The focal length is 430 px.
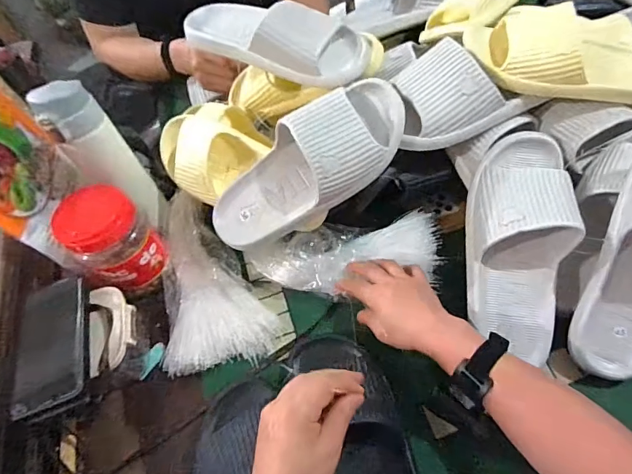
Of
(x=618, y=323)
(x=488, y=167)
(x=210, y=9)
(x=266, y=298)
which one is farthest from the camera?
(x=210, y=9)

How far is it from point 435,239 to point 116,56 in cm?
73.8

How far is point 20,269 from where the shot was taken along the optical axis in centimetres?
57.9

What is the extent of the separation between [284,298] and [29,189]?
32.8cm

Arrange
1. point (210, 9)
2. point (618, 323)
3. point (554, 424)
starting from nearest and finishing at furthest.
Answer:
point (554, 424), point (618, 323), point (210, 9)

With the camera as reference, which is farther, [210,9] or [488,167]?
[210,9]

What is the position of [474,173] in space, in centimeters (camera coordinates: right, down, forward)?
(19.9, -7.9, 51.6)

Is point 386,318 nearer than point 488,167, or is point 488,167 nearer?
point 386,318

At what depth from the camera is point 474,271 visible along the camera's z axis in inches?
18.75

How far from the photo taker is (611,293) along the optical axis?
16.59 inches

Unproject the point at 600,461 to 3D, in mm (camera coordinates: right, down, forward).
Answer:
(223, 176, 297)

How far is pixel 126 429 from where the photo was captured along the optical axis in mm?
512

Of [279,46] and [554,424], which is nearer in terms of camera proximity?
[554,424]

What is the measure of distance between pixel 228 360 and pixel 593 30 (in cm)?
65.1

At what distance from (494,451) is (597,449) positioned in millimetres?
118

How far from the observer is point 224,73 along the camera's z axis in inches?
27.34

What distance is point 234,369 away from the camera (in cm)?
51.8

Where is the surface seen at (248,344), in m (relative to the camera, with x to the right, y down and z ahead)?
(-0.079, 0.132, 0.531)

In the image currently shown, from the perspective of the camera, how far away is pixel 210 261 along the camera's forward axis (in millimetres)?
587

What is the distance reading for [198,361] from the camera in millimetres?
520

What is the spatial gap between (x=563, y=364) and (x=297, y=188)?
0.375 meters

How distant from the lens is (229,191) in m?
0.539

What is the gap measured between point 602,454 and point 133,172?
613 millimetres
